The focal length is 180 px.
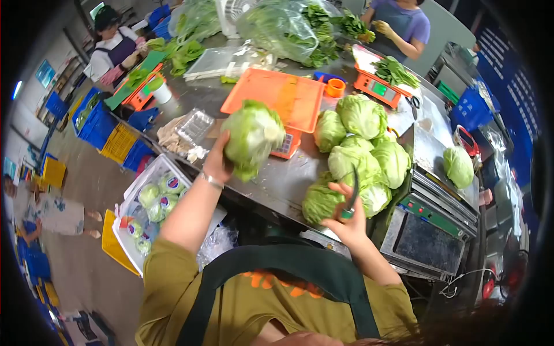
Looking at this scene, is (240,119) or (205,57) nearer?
(240,119)

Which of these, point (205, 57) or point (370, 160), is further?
point (205, 57)

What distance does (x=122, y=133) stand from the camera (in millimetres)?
1057

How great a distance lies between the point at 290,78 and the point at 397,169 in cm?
46.7

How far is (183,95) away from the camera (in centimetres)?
73.7

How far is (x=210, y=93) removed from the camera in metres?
0.720

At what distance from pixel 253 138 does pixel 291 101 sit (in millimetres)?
310

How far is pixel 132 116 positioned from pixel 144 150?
905mm

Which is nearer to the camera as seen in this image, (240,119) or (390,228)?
(240,119)

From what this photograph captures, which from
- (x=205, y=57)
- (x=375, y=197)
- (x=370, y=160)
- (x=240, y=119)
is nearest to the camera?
(x=240, y=119)

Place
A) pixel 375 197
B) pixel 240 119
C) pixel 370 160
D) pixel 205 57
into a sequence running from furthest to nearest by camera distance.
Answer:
pixel 205 57
pixel 375 197
pixel 370 160
pixel 240 119

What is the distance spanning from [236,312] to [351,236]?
23.9 cm

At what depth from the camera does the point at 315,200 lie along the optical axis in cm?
45.2

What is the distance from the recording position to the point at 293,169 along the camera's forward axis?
590 millimetres

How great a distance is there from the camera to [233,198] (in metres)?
1.224

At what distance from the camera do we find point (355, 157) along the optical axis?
1.269 feet

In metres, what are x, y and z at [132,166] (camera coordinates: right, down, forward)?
(-1.324, -0.070, 1.268)

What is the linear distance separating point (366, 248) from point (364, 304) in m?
0.128

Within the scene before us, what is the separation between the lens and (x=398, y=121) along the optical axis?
2.204ft

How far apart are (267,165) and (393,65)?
0.736 meters

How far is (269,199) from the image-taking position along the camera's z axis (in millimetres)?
551

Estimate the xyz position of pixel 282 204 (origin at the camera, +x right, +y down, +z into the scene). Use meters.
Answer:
(0.027, 0.092, 0.543)

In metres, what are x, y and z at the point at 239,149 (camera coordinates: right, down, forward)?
(-0.064, -0.045, 0.320)
